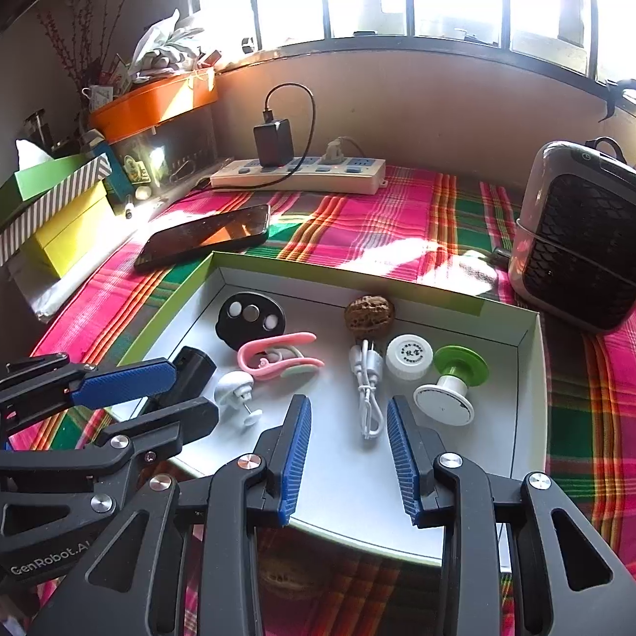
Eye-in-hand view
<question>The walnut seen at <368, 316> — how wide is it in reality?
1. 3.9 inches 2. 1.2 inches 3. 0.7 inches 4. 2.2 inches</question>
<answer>2. 1.2 inches</answer>
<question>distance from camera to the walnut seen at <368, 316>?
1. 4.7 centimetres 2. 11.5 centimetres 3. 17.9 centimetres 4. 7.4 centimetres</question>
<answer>3. 17.9 centimetres</answer>
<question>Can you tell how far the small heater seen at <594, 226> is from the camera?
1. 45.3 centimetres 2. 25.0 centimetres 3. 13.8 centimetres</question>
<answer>3. 13.8 centimetres</answer>
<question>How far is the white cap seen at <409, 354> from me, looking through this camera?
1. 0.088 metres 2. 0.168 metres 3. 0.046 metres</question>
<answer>2. 0.168 metres</answer>
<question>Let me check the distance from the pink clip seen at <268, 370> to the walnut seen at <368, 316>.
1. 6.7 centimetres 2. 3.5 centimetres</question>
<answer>1. 6.7 centimetres</answer>
